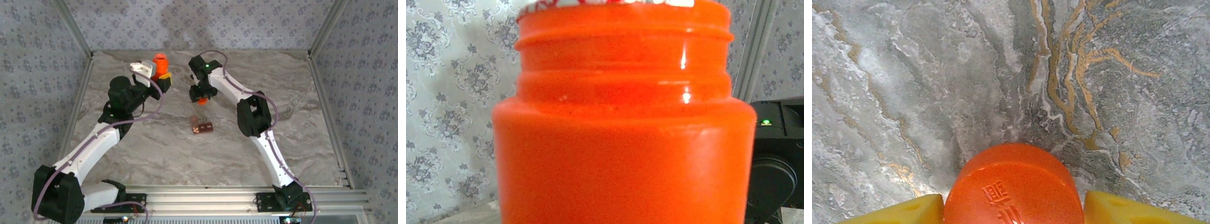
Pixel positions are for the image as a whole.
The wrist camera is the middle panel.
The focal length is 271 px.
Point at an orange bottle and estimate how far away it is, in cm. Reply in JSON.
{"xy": [624, 158], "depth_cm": 4.5}
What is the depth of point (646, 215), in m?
0.047
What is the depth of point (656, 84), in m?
0.048
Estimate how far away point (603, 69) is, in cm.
4.8
